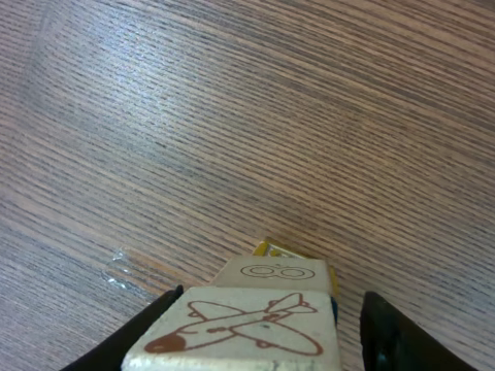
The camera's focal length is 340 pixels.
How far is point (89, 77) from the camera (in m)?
0.139
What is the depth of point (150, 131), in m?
0.138
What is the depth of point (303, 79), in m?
0.131
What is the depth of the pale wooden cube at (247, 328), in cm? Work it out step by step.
True size ≈ 3.3 cm
Edges: (150, 328), (334, 328)
Apparent size = 334 - 150 = 184 px
Distance = focal length * true size / apparent size = 340 * 3.3 / 184 = 6.1 cm
